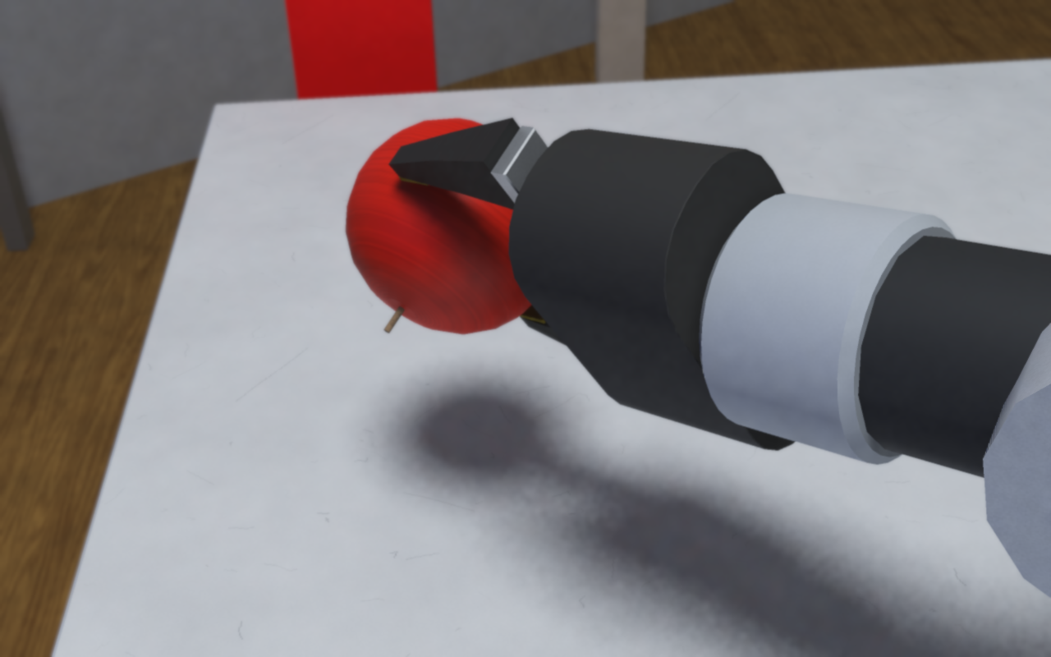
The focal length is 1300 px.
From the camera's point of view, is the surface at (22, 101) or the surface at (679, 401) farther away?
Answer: the surface at (22, 101)
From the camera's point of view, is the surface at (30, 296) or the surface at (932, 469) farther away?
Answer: the surface at (30, 296)
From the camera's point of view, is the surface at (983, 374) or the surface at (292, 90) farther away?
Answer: the surface at (292, 90)
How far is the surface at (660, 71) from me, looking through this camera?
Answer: 3.16m
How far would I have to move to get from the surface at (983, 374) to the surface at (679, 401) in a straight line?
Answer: 0.11m
